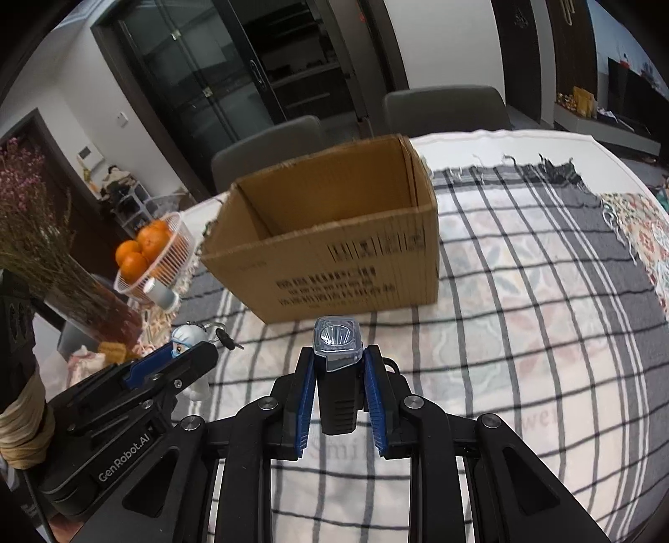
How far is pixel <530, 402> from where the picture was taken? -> That's 19.1 cm.
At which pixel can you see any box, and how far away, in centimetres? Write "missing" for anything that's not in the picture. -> <335, 259>, 22.4 cm
